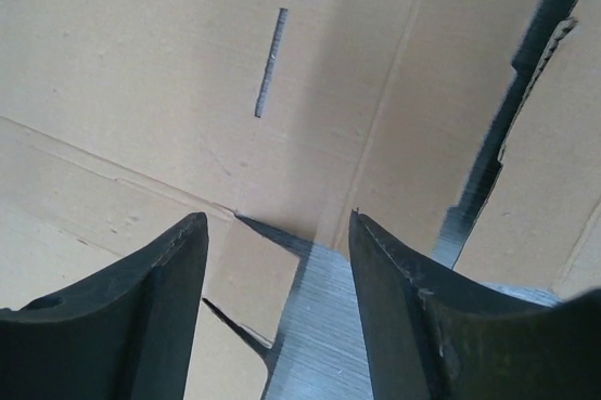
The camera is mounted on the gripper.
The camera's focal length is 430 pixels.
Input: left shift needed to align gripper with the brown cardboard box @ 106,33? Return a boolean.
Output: True
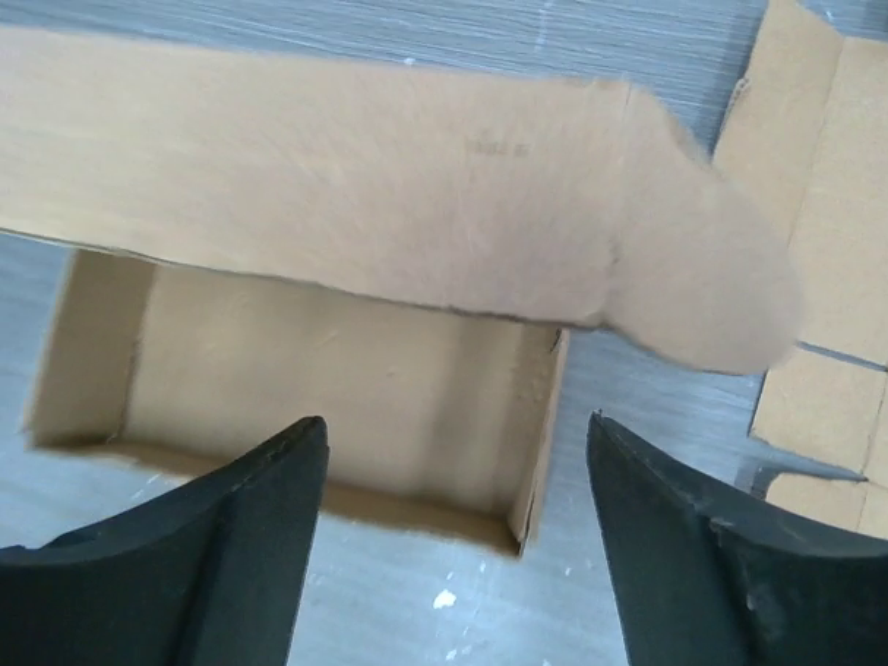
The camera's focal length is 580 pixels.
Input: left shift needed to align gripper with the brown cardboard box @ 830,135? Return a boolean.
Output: False
